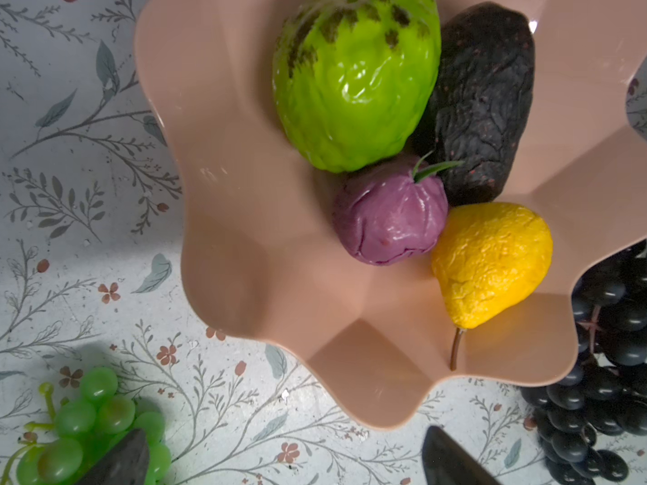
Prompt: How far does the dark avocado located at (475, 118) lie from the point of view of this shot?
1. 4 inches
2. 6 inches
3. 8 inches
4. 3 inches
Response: 2.

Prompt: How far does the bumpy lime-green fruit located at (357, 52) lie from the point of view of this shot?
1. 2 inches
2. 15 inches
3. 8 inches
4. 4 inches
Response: 4.

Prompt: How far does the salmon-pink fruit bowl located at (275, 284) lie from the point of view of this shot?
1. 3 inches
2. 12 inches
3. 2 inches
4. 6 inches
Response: 4.

